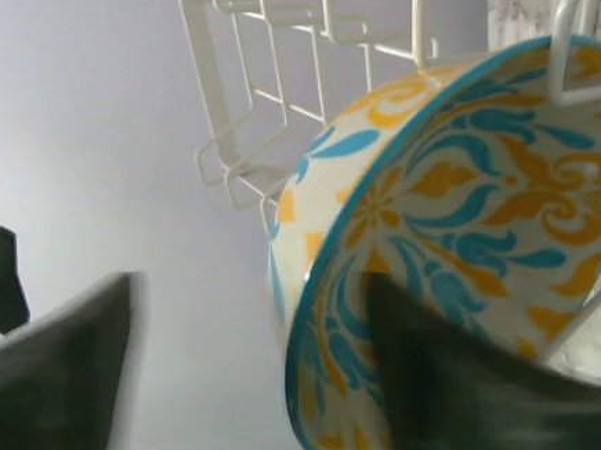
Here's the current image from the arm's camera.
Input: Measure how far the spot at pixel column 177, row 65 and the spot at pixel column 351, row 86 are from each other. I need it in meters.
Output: Estimated: 0.177 meters.
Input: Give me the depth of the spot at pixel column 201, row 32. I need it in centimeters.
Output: Its depth is about 31.7 centimeters.
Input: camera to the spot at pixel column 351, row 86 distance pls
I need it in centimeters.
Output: Roughly 53.3 centimeters.
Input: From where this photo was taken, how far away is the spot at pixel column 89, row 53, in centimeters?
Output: About 54.8 centimeters.
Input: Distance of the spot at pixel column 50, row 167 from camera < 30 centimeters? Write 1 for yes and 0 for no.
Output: 0
